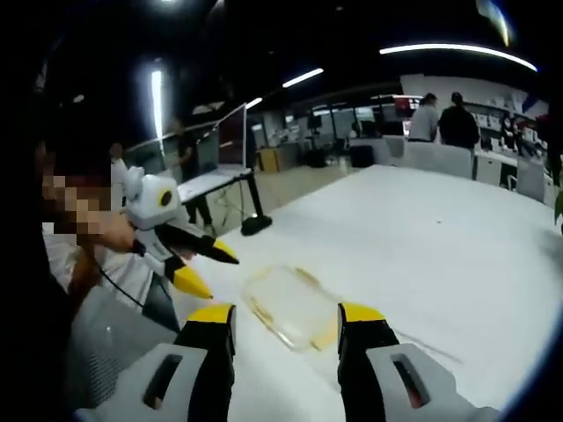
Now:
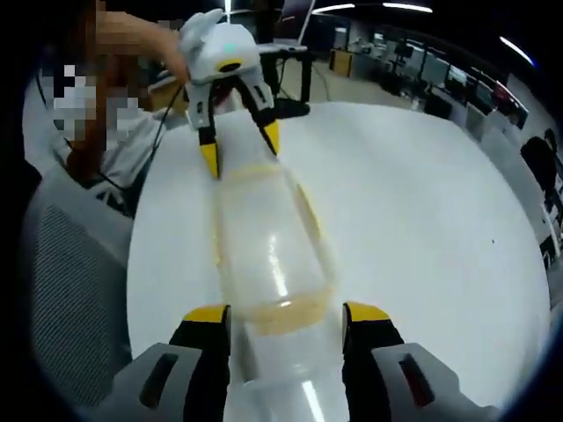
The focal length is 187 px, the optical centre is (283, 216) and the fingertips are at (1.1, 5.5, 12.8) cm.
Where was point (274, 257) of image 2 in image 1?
[303, 312]
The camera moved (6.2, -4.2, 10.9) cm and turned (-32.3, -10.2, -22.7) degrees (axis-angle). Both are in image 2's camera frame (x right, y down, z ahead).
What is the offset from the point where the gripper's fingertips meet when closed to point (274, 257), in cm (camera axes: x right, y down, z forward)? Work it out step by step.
In image 1: (303, 312)
Lens distortion: too large to triangulate
Estimated depth: about 18.7 cm
Right of the camera = (x - centre x) * depth / focal length = (274 - 283) * 18.7 / 187 = -0.9 cm
Down from the camera = (y - centre y) * depth / focal length = (257 - 216) * 18.7 / 187 = 4.1 cm
Offset = (right, down, depth) - fingertips = (-0.9, 4.1, 18.7) - (1.1, 5.5, 12.8) = (-2.0, -1.4, 5.9) cm
Would the fingertips close on that exact spot? no
